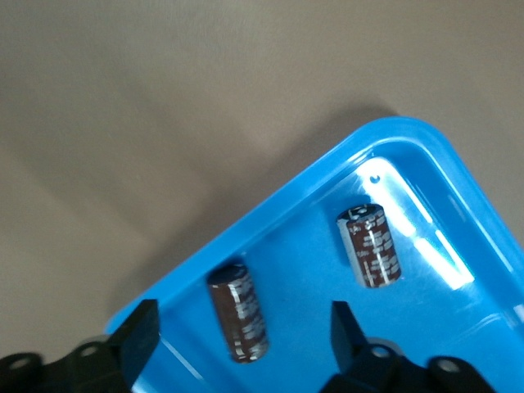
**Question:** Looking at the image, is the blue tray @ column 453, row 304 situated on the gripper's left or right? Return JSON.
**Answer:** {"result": "right"}

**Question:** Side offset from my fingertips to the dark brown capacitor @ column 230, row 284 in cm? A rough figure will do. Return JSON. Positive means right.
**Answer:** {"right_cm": -1}

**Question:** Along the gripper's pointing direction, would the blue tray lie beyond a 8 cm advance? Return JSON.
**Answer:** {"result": false}

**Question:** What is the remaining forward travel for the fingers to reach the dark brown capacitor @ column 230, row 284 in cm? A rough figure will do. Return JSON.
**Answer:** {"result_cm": 4}

